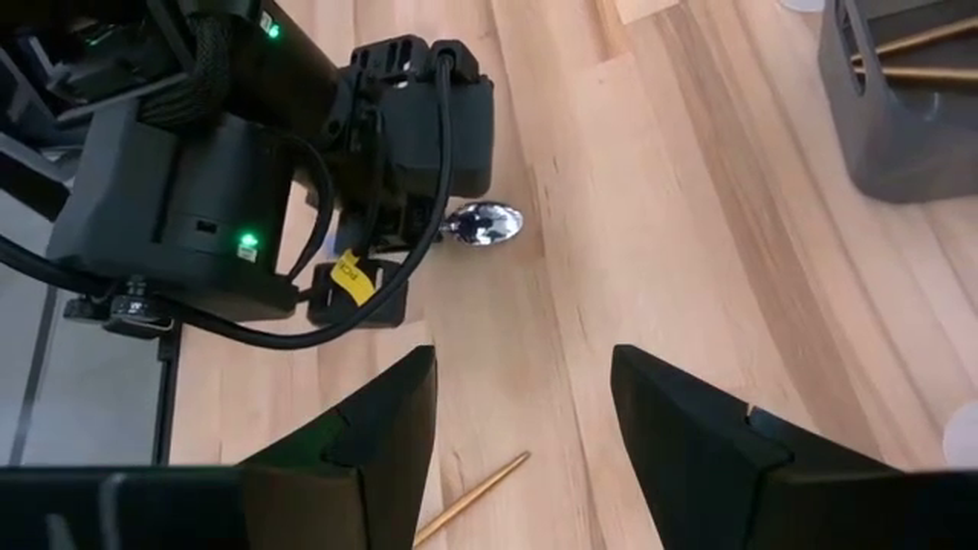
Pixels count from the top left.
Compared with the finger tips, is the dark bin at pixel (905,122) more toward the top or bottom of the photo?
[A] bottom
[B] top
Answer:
[B]
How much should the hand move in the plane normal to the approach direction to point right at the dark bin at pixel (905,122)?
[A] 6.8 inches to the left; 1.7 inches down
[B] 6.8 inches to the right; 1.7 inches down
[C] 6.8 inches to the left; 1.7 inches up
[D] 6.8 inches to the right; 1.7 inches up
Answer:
[D]
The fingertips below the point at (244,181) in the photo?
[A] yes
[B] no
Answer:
[A]
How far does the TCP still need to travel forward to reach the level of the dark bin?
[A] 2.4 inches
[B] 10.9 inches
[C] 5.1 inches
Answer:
[C]
